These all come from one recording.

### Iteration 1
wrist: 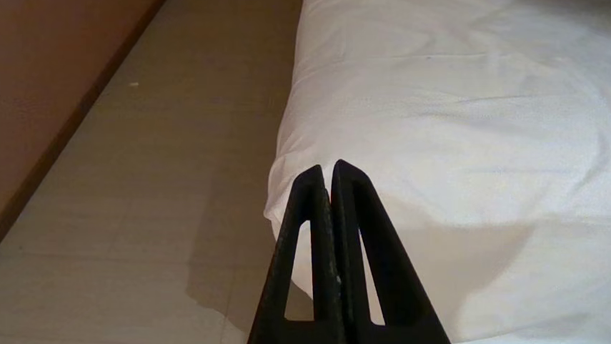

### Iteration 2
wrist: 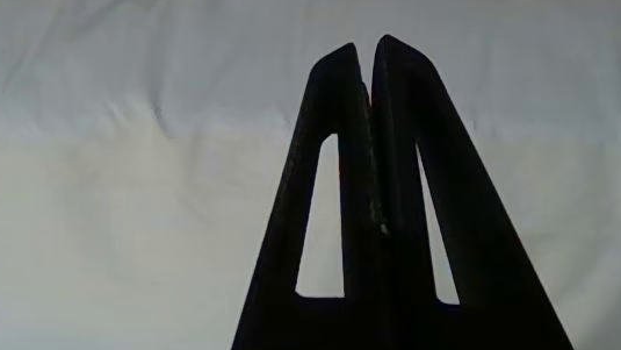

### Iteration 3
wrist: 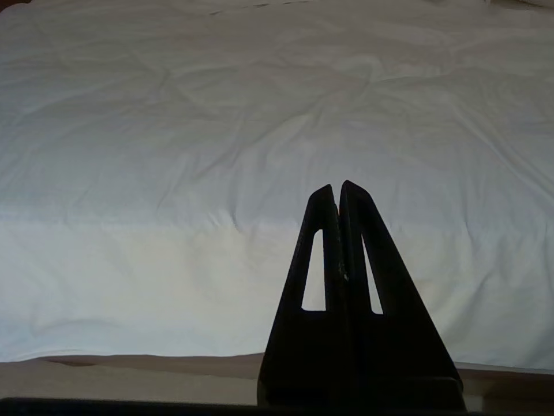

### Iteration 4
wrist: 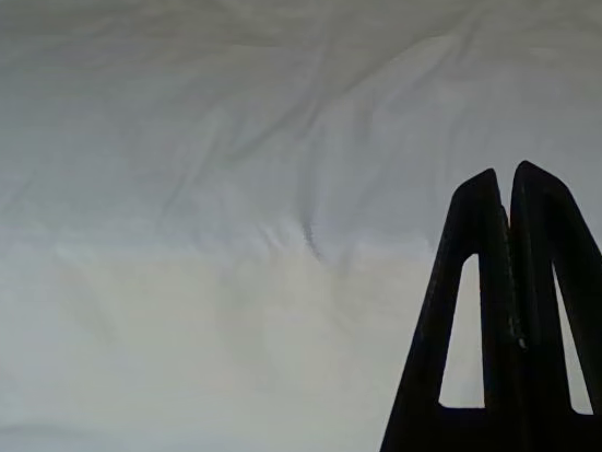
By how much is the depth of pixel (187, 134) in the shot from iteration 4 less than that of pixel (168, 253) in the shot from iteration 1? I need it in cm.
58.3
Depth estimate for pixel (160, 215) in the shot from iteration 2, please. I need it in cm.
41.1
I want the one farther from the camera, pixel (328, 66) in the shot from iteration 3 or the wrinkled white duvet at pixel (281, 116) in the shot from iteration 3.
pixel (328, 66) in the shot from iteration 3
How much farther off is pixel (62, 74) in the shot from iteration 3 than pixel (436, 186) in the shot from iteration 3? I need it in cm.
22.7
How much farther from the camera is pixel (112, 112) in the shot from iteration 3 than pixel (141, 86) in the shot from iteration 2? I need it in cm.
12.2
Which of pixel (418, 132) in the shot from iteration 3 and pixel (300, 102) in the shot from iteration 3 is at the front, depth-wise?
pixel (418, 132) in the shot from iteration 3
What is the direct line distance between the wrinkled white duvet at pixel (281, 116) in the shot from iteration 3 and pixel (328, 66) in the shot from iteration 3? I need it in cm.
16.8
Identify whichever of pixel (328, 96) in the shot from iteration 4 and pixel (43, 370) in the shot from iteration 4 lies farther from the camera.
pixel (43, 370) in the shot from iteration 4
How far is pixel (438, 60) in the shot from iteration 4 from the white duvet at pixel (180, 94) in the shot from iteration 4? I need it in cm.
15.9
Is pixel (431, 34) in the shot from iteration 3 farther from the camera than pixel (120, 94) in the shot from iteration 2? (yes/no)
yes
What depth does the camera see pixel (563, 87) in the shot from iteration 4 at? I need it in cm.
39.3
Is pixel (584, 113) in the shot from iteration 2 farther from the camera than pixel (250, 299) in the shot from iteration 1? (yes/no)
no
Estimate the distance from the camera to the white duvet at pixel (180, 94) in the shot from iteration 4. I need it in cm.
45.2
